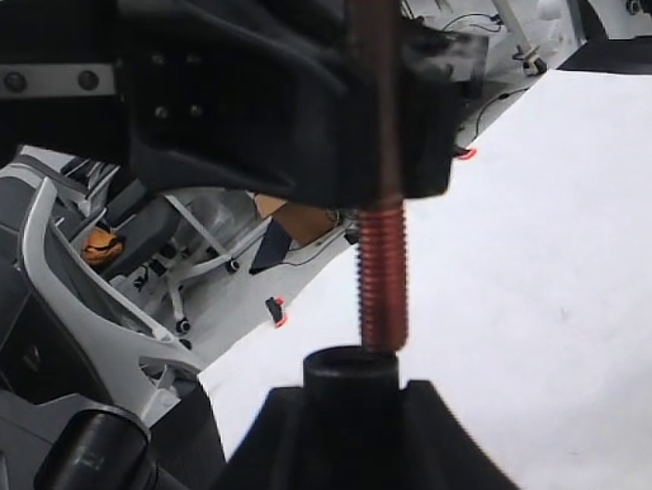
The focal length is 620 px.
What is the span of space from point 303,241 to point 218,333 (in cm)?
51.5

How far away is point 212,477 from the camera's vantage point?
0.619 metres

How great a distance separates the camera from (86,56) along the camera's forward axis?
0.527 feet

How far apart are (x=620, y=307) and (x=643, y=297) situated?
0.056 feet

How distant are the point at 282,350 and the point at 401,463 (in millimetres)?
623

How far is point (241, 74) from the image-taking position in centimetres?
13.8

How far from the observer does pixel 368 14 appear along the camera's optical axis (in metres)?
0.107

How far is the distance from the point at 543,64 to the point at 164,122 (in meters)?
2.609

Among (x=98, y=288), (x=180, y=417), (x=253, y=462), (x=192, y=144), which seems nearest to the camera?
(x=253, y=462)

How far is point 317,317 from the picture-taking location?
719 mm

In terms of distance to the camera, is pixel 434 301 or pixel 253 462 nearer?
pixel 253 462

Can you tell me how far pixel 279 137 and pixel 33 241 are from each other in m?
1.012

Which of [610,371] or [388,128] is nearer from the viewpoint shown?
[388,128]

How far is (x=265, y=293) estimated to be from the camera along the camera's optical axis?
8.167 ft

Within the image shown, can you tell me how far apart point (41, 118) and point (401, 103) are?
0.349 feet

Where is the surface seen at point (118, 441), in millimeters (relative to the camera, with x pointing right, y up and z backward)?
(-162, -153, -497)

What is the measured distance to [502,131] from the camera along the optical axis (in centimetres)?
76.5

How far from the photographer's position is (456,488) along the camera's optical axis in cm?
8.0

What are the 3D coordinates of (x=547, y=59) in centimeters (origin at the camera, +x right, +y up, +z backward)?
(88.9, 74.6, -247.8)

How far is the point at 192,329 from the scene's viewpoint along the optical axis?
8.774 feet

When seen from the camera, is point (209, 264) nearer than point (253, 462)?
No

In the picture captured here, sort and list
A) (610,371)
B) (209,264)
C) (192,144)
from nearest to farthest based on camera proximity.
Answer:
(192,144) → (610,371) → (209,264)

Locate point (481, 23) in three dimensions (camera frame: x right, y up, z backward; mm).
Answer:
(665, 948, -2647)
